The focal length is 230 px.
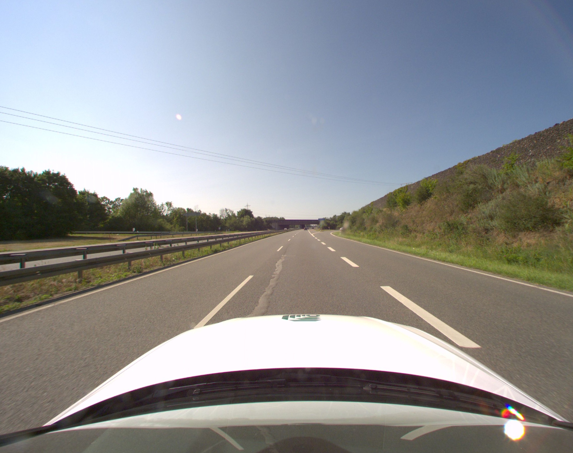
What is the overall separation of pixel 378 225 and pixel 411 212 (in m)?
6.99

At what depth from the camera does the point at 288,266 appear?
9326mm

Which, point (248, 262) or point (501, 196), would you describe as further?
point (501, 196)

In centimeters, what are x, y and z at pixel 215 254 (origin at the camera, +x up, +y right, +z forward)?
(-167, -423, 1418)

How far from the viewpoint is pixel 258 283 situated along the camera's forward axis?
6.37m

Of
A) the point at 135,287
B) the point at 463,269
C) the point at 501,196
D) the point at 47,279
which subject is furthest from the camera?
the point at 501,196

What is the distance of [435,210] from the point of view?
67.6ft

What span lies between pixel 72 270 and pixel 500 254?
16369 millimetres

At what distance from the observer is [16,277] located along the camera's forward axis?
17.6 ft

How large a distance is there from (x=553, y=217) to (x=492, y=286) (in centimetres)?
731

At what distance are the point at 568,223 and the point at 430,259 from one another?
5172 millimetres

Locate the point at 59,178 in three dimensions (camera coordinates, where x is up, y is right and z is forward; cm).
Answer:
(748, -3564, 3861)

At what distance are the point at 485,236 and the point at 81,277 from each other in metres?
17.9

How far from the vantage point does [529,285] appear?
5895mm

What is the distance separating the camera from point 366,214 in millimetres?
49780

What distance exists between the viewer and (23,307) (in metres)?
4.93

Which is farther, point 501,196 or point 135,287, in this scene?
point 501,196

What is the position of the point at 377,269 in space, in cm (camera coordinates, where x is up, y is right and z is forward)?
(-154, 333, 837)

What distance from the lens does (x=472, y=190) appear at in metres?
15.0

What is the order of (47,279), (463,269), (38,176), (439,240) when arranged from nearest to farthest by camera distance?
(47,279)
(463,269)
(439,240)
(38,176)

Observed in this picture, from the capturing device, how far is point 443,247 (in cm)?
1509

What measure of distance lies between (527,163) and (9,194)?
5702 centimetres

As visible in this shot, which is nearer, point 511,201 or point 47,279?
point 47,279
